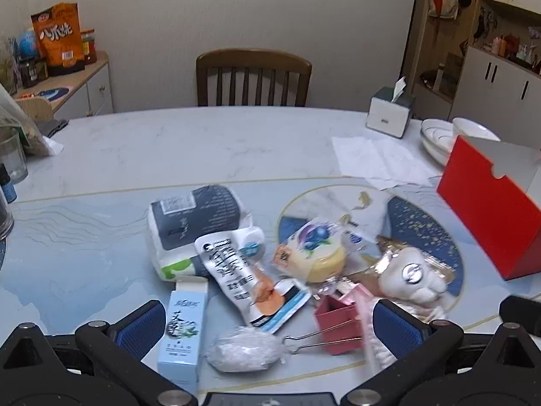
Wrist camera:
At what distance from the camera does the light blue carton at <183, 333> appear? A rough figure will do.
Measured from the camera, the light blue carton at <183, 333> is 24 cm away.
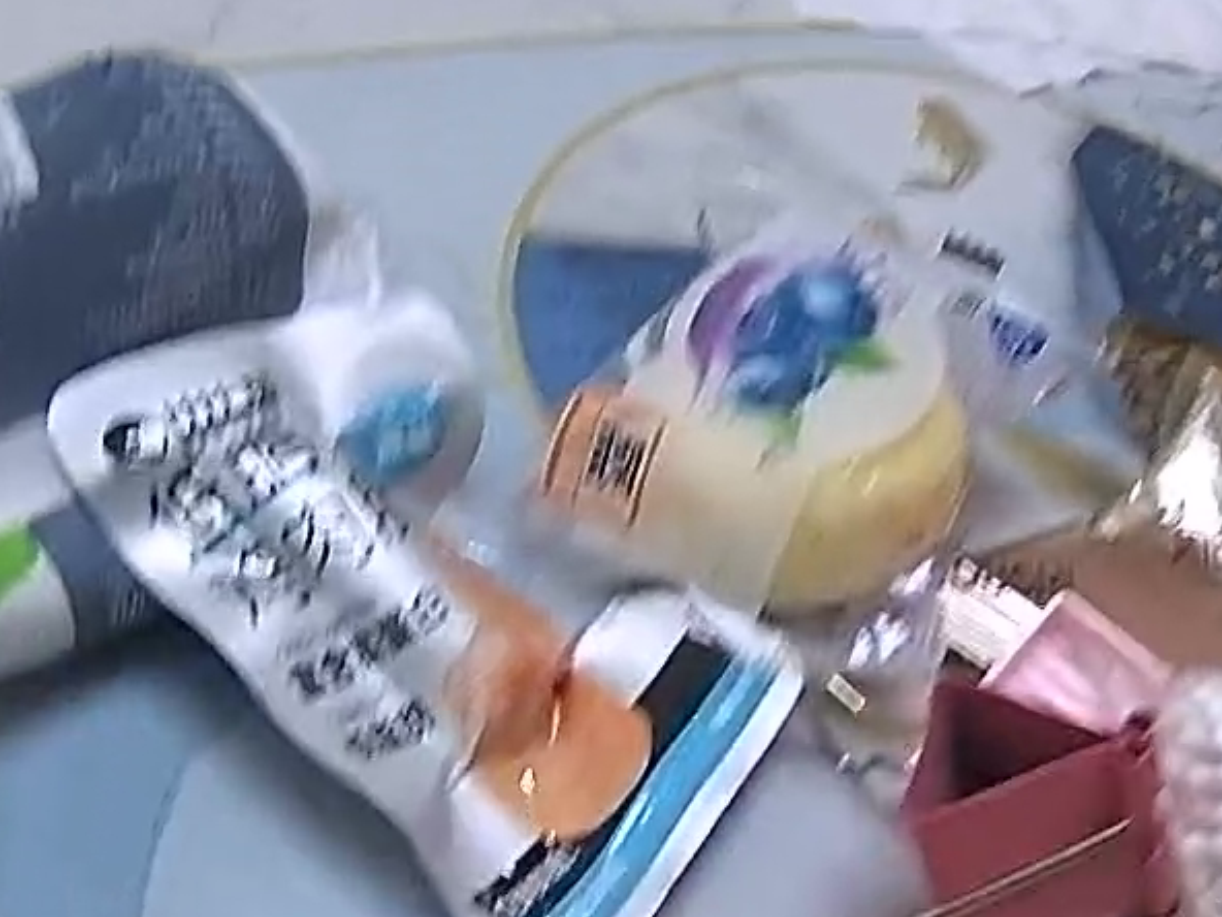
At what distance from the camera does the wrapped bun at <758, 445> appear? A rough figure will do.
Measured from the camera, the wrapped bun at <758, 445> is 24 cm away.
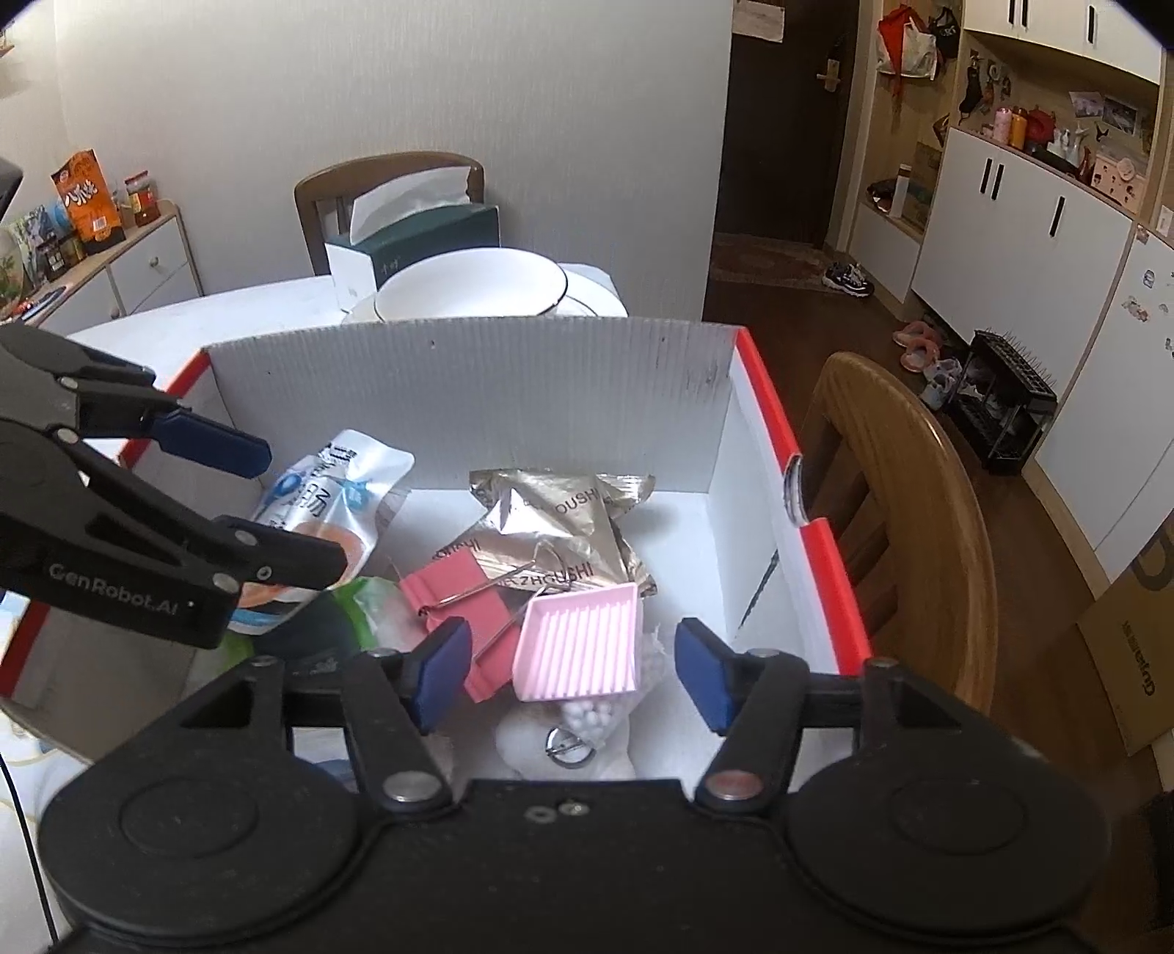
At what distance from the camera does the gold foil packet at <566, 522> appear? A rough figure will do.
Measured from the camera, the gold foil packet at <566, 522> is 24 cm away.
